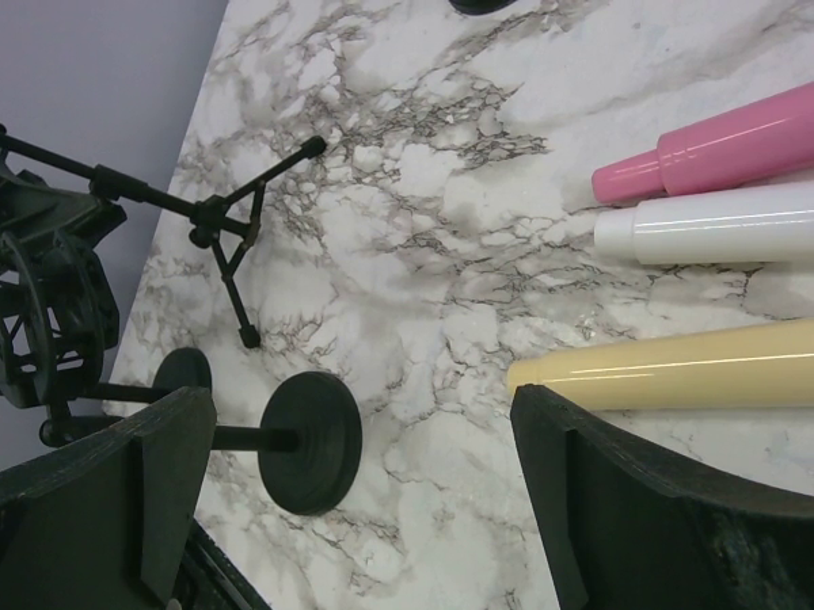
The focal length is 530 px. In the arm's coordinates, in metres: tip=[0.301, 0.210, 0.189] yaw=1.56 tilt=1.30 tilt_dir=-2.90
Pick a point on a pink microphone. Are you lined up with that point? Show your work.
Pink microphone: at (764, 138)
Spot straight below the gripper: (598, 446)
Offset right in the image ~ 0.101 m
Offset up in the image ~ 0.116 m
Image right, in the arm's axes = (cos(yaw), sin(yaw)) = (cos(1.56), sin(1.56)) = (0.011, 1.000)
Image up, in the arm's axes = (-sin(yaw), cos(yaw)) = (-1.000, 0.011)
Move = offset right * image right + offset up * image up = 0.101 * (0.011, 1.000) + 0.116 * (-1.000, 0.011) = (-0.115, 0.102) m
Goal = tip + move = (0.301, 0.210) + (-0.115, 0.102) = (0.186, 0.312) m
Distance to move = sqrt((-0.115)**2 + 0.102**2) = 0.154 m
Lined up (within 0.02 m)? 0.154 >= 0.02, so no
